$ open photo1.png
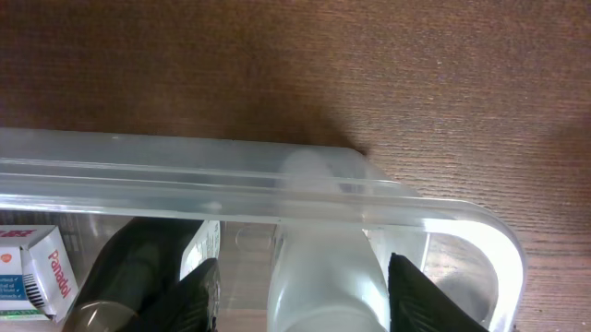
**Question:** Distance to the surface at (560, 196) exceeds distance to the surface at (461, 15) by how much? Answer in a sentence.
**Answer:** My estimate is 27 mm.

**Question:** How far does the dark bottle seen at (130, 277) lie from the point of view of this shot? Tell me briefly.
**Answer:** Approximately 98 mm.

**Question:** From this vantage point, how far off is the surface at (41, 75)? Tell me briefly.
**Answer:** Somewhere near 151 mm.

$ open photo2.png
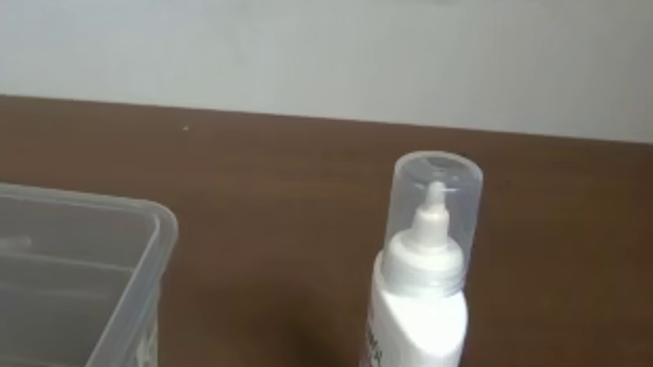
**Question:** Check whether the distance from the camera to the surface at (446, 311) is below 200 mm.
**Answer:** no

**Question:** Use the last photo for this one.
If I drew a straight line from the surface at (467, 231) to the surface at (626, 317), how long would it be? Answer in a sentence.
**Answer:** It comes to 214 mm.

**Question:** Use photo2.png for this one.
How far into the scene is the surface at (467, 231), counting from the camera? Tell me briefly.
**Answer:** Approximately 248 mm.

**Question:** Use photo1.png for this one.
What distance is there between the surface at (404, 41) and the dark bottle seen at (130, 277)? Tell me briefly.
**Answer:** Straight line: 156 mm.

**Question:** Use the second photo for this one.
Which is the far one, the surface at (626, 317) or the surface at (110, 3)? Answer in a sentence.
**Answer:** The more distant is the surface at (110, 3).

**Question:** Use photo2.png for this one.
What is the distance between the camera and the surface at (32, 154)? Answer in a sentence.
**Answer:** I'd estimate 527 mm.

